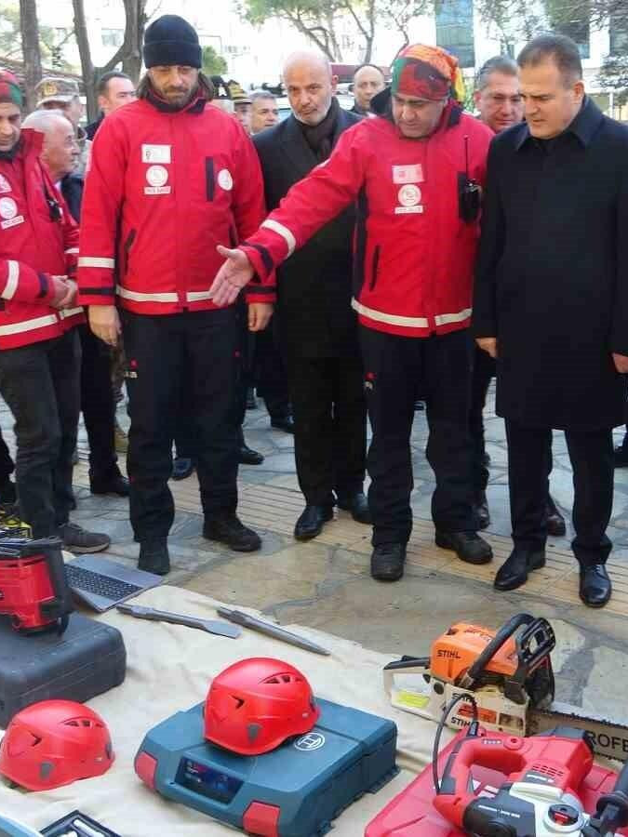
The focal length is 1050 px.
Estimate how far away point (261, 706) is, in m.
2.805
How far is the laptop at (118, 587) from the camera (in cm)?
429.3
